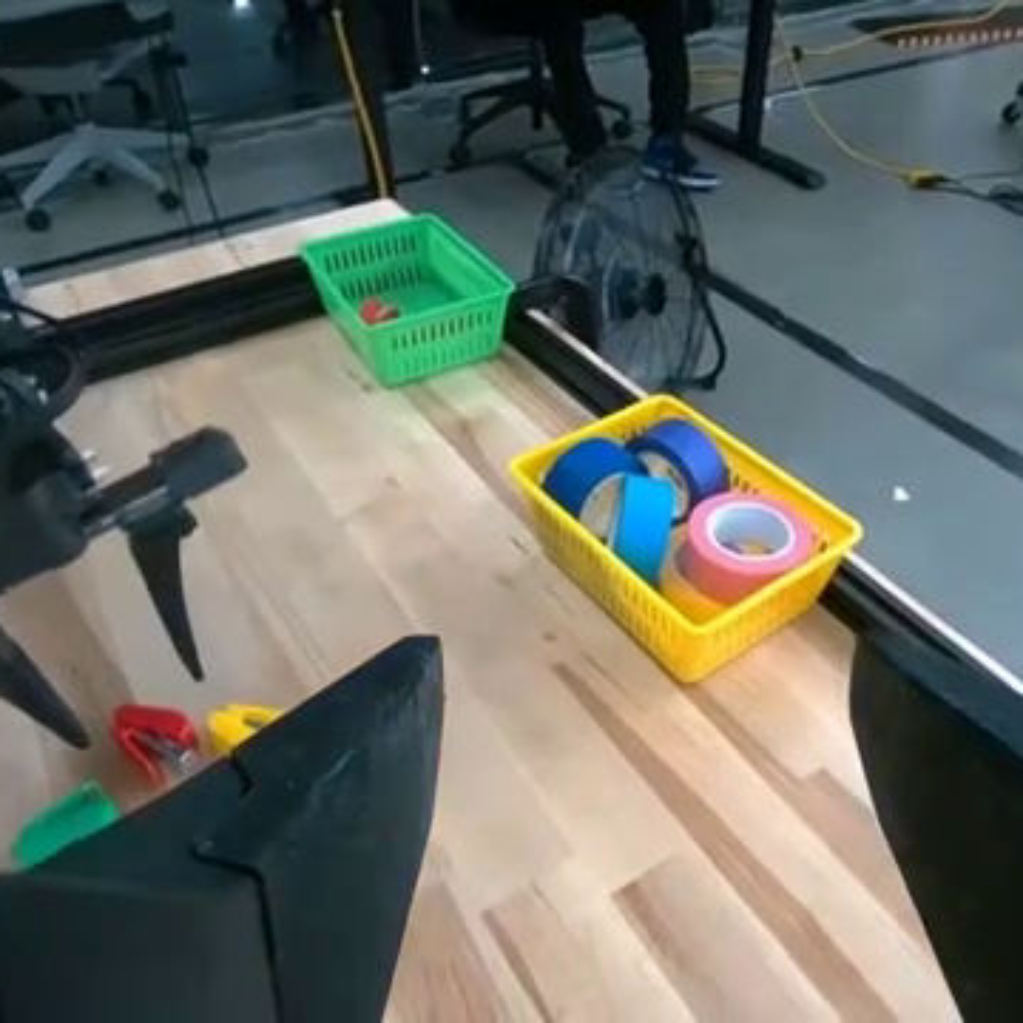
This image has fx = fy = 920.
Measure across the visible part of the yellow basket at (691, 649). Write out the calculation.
Physical span ≈ 11.7 cm
Edge pixels: (598, 599), (746, 446)
Span in the image = √((746 − 598)² + (599 − 446)²) = 213 px
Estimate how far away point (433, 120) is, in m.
3.560
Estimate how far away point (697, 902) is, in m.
0.363
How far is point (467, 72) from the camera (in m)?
3.579
